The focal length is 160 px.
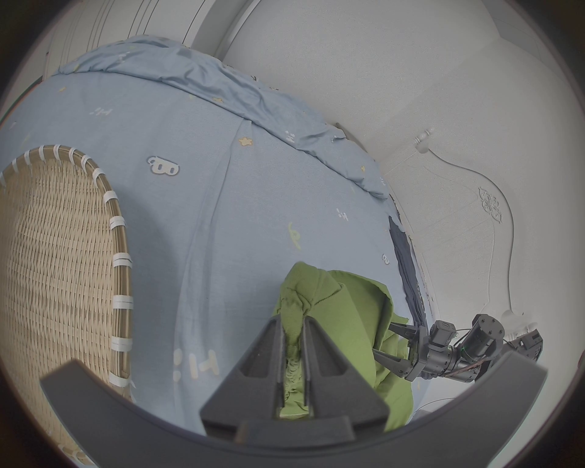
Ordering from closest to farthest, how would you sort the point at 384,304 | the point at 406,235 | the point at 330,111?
the point at 384,304, the point at 406,235, the point at 330,111

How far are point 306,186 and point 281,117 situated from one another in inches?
9.82

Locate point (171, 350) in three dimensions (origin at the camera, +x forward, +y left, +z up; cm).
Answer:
(10.4, 11.5, -11.1)

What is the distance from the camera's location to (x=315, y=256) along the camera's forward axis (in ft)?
0.93

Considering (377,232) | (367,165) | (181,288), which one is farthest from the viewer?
(367,165)

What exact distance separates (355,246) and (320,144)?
0.36 meters

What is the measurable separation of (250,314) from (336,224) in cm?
28.8

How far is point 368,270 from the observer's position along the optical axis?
38.2 cm

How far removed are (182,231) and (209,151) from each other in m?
0.16

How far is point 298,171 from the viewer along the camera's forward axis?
38.7 cm

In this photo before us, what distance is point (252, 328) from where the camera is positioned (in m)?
0.17

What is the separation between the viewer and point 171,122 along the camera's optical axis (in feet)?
0.70

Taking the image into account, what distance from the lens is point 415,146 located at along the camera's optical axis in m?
0.92

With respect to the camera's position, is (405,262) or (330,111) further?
(330,111)

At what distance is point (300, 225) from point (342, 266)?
0.12 metres

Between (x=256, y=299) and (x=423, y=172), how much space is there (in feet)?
4.16

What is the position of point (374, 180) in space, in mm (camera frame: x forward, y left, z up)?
(689, -397, 261)

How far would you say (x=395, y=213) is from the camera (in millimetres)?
874

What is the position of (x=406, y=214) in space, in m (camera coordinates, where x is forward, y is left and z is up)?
(0.929, -0.775, 0.133)

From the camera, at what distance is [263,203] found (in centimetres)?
26.5

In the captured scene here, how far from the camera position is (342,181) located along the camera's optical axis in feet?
1.80

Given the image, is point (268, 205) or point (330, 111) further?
point (330, 111)

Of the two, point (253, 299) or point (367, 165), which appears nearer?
point (253, 299)
